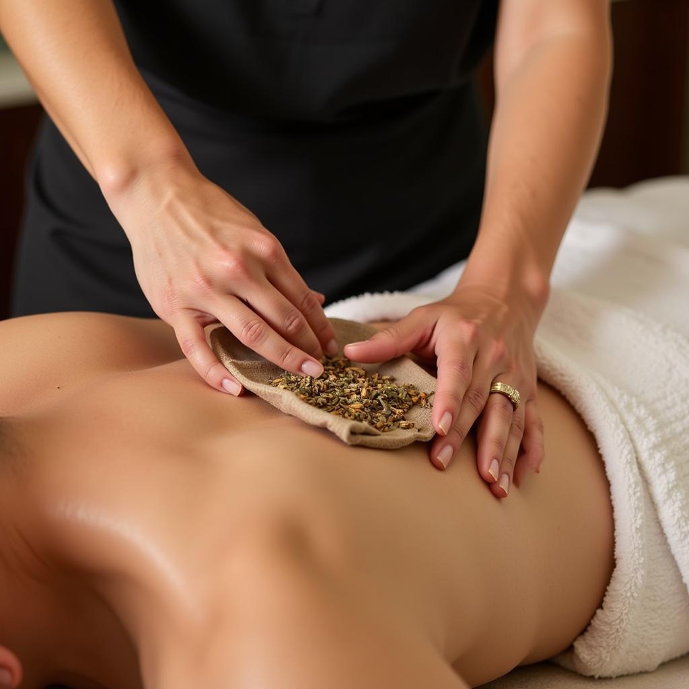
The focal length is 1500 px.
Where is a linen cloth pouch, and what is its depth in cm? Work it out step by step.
Pixel: (315, 415)
Opposite edges: (216, 355), (431, 413)
Size in the image = √((431 - 216)² + (413 - 355)²) = 223 px
Actual size ≈ 15.5 cm
Distance from the camera = focal length · actual size / size in the image = 1500 · 15.5 / 223 = 104.3 cm
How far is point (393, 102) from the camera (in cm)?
140.3
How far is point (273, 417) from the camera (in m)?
1.022
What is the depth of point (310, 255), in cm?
141.8
